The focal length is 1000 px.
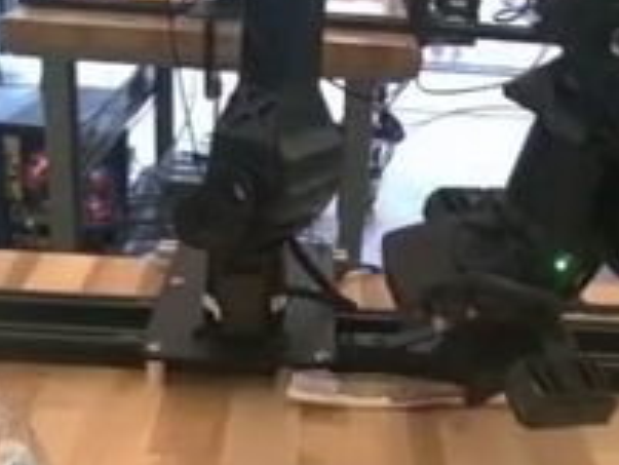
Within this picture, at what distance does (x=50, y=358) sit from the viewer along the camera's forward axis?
0.67m

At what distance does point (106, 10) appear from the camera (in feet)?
6.53

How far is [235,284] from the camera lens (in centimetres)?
65.3

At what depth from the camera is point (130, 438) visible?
58.9 cm

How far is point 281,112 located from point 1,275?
298mm

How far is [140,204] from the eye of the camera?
276.0 cm

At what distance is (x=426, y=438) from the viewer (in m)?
0.60

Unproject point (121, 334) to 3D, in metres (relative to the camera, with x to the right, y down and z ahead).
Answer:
(-0.128, 0.070, 0.682)

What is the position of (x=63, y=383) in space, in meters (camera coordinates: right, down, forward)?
(-0.161, 0.099, 0.649)

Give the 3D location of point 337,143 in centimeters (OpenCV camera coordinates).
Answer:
(1.7, -5.4, 62.6)

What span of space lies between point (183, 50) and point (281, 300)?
1.33m

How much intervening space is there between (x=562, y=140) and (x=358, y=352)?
0.762 ft

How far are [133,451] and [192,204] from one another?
161 mm

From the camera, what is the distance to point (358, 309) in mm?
697

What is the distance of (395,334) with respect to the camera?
0.69 metres

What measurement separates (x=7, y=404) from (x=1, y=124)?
200.3 cm

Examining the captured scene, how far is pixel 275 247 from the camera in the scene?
2.108 ft
